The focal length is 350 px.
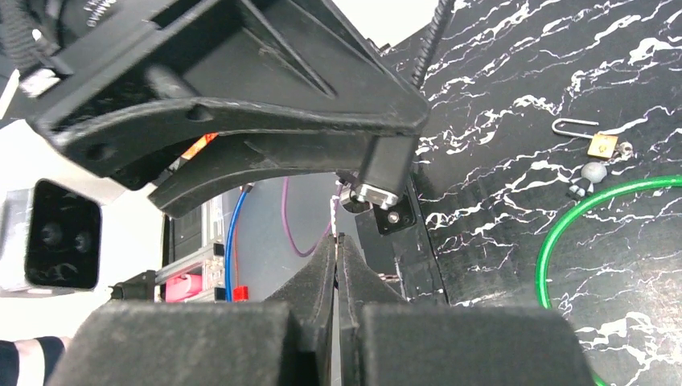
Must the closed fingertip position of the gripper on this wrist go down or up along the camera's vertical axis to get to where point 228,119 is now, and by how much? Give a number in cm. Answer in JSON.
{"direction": "up", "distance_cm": 4.6}

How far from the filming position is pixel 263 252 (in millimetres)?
771

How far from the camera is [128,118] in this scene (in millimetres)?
106

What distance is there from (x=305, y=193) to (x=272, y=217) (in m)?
0.104

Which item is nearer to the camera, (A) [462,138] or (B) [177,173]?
(B) [177,173]

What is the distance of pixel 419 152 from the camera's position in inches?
23.94

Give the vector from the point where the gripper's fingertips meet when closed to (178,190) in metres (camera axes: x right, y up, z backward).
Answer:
(-0.074, 0.022, -0.012)

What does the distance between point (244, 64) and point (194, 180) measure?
6.3 cm

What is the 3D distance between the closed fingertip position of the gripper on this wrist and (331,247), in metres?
0.026

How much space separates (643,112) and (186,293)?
0.967 metres

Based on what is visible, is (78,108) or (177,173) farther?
(177,173)

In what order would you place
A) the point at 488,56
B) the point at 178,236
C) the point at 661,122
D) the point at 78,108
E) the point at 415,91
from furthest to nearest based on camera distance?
the point at 178,236, the point at 488,56, the point at 661,122, the point at 415,91, the point at 78,108

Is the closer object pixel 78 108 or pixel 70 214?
pixel 78 108

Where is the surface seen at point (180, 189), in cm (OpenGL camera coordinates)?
(-7.5, 0.3, -16.1)

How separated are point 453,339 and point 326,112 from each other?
0.104 metres

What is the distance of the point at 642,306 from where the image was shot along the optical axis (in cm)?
39.1

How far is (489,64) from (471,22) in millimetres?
100

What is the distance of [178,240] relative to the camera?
234.4 centimetres

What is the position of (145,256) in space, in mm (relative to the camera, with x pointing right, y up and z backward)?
(-1315, -404, -2318)

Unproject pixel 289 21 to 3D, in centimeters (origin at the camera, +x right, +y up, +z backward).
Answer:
(-2.0, 6.7, -13.2)

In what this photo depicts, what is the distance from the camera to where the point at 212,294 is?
80.2cm

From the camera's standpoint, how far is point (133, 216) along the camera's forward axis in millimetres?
2326

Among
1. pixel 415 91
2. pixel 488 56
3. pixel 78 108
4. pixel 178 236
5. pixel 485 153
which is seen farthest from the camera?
pixel 178 236

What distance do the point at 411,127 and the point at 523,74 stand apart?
0.512 meters

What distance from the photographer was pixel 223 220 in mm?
883

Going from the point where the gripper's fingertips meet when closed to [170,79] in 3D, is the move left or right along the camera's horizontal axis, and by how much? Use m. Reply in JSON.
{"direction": "left", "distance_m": 0.055}

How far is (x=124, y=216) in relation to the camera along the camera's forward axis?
2283mm
